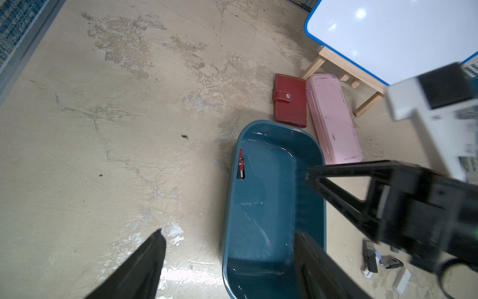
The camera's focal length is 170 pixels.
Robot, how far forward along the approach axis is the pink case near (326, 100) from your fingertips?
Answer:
12.4in
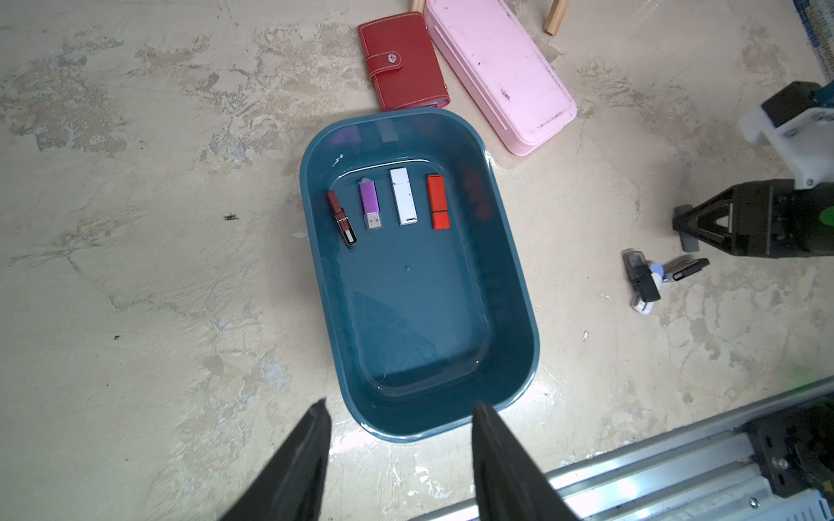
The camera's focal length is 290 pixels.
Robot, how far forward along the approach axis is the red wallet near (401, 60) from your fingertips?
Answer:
12.1in
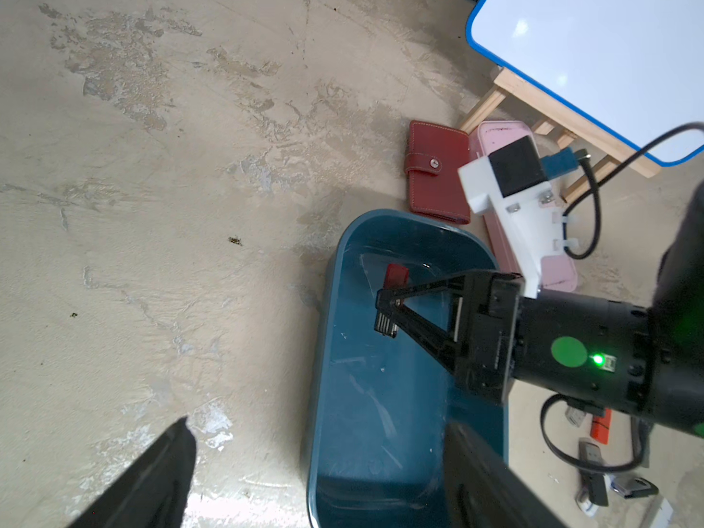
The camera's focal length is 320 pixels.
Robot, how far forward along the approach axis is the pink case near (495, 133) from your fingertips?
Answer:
13.3in
